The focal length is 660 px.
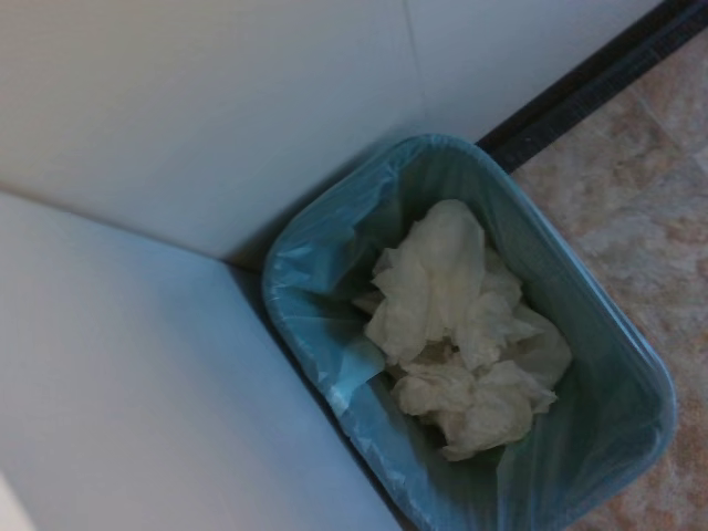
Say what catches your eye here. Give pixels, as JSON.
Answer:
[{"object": "teal-lined trash bin", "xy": [320, 321]}]

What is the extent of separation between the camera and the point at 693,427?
92.5cm
